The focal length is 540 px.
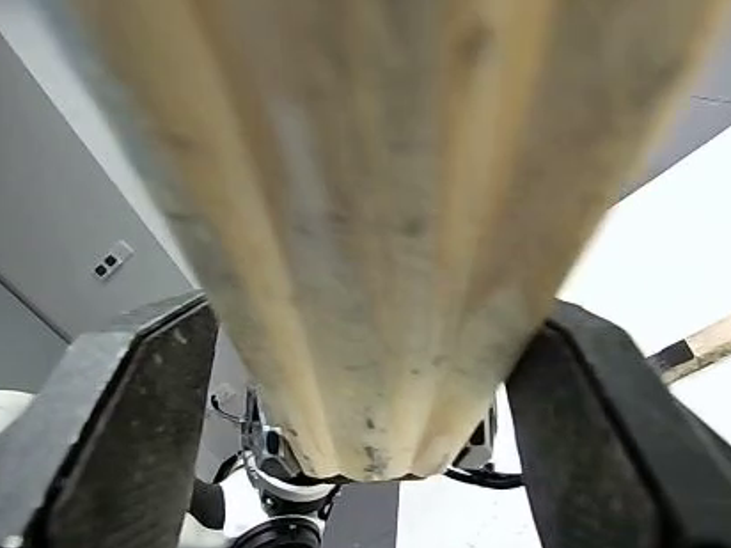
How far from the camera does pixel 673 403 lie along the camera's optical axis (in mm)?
62

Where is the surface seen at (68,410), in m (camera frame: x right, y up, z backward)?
(-0.033, -0.015, -0.060)

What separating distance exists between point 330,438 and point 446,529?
37.4 cm

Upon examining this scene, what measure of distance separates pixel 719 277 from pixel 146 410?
473 millimetres

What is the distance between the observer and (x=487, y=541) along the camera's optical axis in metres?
0.388

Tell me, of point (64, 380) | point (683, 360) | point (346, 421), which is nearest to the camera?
point (64, 380)

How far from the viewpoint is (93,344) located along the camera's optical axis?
71 mm

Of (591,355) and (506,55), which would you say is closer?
(506,55)

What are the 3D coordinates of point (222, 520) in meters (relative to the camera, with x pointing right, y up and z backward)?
(-0.098, -0.170, -0.371)

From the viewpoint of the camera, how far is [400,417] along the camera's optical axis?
93mm

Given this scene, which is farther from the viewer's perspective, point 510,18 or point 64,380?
point 64,380

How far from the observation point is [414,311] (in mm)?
66

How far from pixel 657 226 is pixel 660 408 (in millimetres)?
551

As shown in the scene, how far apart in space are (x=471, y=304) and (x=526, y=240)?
12mm

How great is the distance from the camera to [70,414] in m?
0.060

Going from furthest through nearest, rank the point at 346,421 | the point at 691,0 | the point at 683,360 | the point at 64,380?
1. the point at 683,360
2. the point at 346,421
3. the point at 64,380
4. the point at 691,0

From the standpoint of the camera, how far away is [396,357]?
7.5 centimetres

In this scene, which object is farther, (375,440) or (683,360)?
(683,360)

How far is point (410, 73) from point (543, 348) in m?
0.046

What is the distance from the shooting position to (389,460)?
0.357ft

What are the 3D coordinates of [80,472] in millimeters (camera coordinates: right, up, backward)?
(-30, -21, -56)

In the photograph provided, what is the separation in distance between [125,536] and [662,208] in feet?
2.011

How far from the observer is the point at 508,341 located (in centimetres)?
7.4
